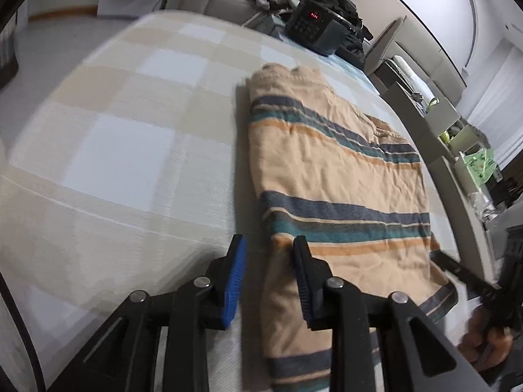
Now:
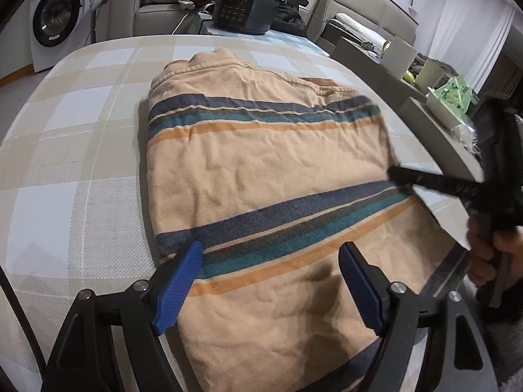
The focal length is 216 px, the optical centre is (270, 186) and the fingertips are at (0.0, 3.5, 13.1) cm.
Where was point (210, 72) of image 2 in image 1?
[308, 86]
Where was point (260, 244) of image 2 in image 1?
[329, 228]
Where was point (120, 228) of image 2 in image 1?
[213, 183]
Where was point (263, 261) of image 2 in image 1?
[329, 241]
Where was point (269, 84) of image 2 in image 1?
[344, 111]
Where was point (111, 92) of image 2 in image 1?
[208, 65]
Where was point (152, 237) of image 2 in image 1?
[253, 196]
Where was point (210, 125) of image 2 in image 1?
[306, 129]
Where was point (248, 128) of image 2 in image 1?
[329, 142]
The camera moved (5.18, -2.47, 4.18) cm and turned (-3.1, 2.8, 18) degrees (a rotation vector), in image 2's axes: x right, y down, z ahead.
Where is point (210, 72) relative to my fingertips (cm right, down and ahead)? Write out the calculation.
Match in image 1: (308, 86)
Lens distortion: too large to triangulate
Depth ≈ 18.9 cm
Right of the camera ≈ -6.0 cm
Down from the camera ≈ -11.5 cm
From the fingertips = (right, down, depth) - fingertips = (-6.0, -11.5, 18.9) - (0.0, 3.5, 13.1) = (-6.0, -15.0, 5.8) cm
Would closing now pinch that exact spot? no
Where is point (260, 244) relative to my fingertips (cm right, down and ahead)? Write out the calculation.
Match in image 1: (329, 228)
Lens distortion: small
Without the rotation = (329, 228) rotated by (3.1, -2.8, -18) degrees = (326, 198)
Parallax in x = 326 - 260 = 66 px
Pixels from centre = 326 - 270 = 56 px
Depth = (focal length · move right - pixels from centre · move ahead) / parallax = (216 · 5.18 - 56 · 4.18) / 66 = (1118.88 - 234.08) / 66 = 884.8 / 66 = 13.4 cm
Right of the camera = (x - centre x) · depth / focal length = (260 - 270) · 13.4 / 216 = -0.6 cm
Down from the camera = (y - centre y) · depth / focal length = (244 - 186) · 13.4 / 216 = 3.6 cm
From the fingertips = (right, down, depth) - fingertips = (-0.6, 3.6, 13.4) - (0.0, 3.5, 13.1) = (-0.6, 0.1, 0.3) cm
Would closing now pinch that exact spot? yes
